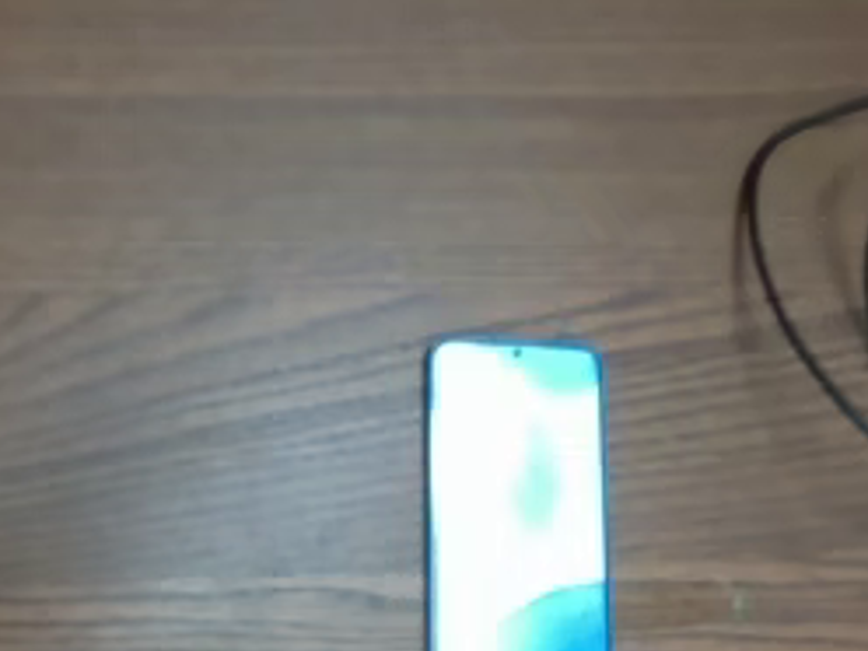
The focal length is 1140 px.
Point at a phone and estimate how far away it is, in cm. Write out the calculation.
Position in the image: (519, 404)
Endpoints: (428, 530), (607, 530)
Size in the image = 607 - 428 = 179 px
Actual size ~ 7.6 cm
Distance = focal length * actual size / size in the image = 1140 * 7.6 / 179 = 48.4 cm
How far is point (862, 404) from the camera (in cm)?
50.9
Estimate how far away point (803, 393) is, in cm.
50.6
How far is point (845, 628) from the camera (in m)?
0.49
